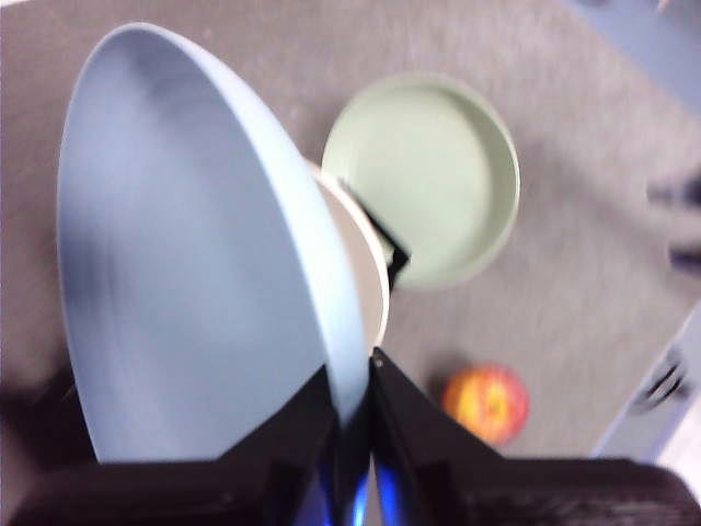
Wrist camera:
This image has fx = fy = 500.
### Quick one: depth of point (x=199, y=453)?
0.193 metres

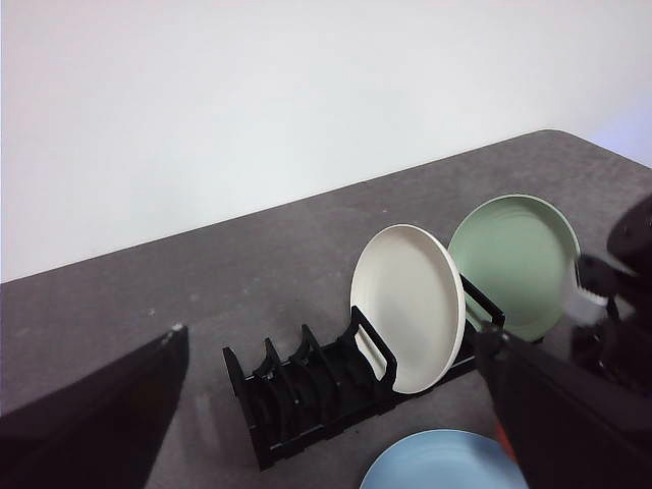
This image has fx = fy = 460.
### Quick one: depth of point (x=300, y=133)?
0.885 metres

